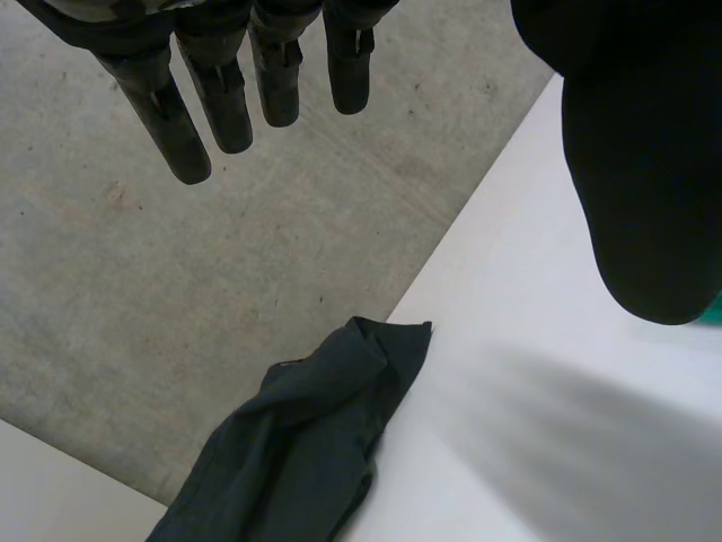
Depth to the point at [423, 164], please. Around 67.8 cm.
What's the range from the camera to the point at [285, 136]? Maybe 63.0 cm.
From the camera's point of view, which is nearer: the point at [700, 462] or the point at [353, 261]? The point at [700, 462] is closer.
